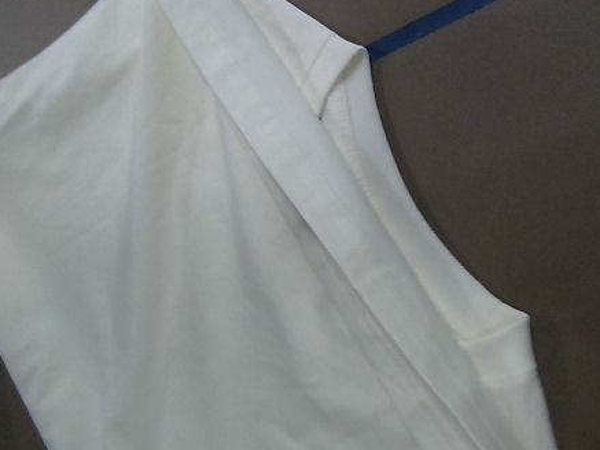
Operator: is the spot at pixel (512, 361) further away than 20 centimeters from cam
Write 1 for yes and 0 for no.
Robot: 1
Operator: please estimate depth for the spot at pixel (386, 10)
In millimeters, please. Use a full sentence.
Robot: The estimated depth of the spot at pixel (386, 10) from the camera is 336 millimeters.
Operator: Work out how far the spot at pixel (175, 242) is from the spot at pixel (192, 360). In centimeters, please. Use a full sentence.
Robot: Taking depth into account, the spot at pixel (175, 242) and the spot at pixel (192, 360) are 7 centimeters apart.
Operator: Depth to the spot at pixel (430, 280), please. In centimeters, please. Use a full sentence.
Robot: The spot at pixel (430, 280) has a depth from the camera of 32 centimeters.
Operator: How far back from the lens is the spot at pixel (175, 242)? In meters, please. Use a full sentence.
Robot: Measured from the camera, the spot at pixel (175, 242) is 0.39 meters away.
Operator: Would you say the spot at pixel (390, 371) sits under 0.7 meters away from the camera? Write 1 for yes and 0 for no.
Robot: 1
